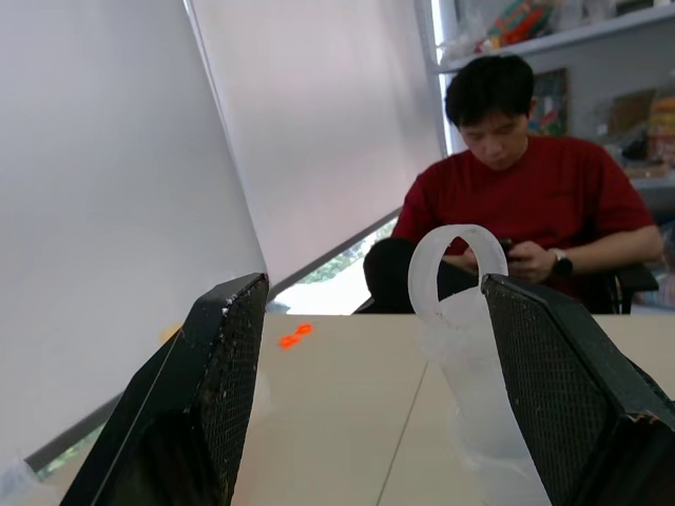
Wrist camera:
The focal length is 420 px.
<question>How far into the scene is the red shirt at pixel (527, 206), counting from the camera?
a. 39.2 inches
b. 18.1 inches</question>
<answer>a</answer>
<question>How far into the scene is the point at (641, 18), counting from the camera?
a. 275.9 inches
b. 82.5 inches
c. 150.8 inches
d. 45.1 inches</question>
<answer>d</answer>
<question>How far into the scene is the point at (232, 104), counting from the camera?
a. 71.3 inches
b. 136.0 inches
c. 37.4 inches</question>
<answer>c</answer>
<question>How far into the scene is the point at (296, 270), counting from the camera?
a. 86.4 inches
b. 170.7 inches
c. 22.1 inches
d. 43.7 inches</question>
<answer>d</answer>
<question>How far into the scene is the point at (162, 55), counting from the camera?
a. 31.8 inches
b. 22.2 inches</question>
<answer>a</answer>
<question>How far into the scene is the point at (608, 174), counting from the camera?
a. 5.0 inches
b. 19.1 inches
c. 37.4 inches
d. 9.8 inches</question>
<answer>c</answer>
